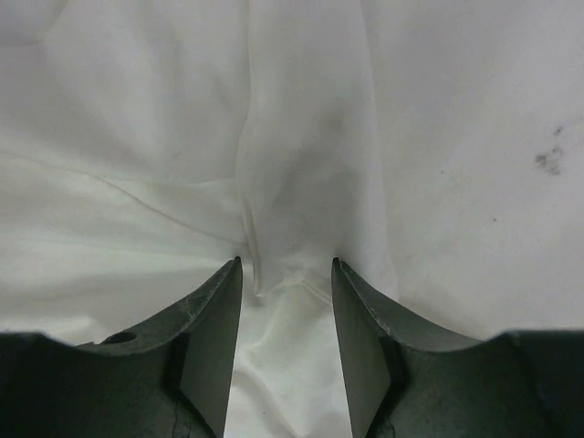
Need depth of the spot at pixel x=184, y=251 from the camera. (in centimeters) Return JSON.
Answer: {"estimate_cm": 15.8}
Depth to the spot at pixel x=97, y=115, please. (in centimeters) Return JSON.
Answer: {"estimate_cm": 13.4}
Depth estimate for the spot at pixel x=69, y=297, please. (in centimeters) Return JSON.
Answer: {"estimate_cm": 16.5}
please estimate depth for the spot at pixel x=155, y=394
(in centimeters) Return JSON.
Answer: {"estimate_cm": 5.7}
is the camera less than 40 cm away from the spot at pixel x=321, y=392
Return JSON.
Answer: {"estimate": true}
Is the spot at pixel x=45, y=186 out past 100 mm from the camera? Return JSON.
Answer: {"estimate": true}
